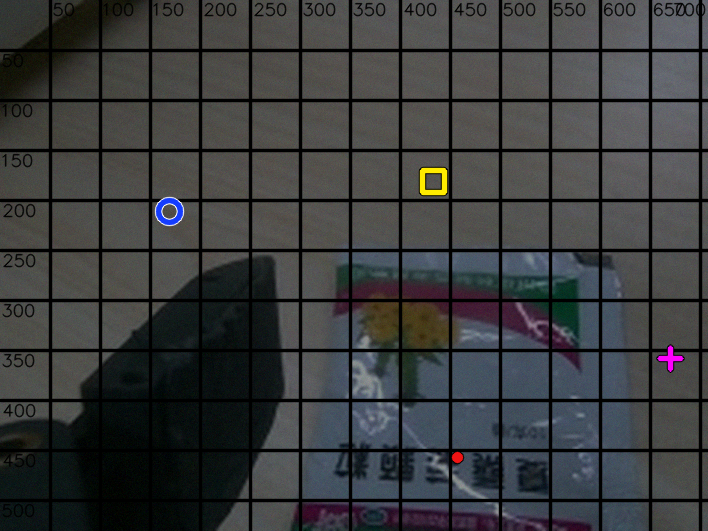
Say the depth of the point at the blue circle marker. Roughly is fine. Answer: 194mm
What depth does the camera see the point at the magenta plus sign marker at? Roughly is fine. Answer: 144mm
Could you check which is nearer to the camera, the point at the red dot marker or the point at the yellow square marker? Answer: the point at the red dot marker
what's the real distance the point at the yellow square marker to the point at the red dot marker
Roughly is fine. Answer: 85mm
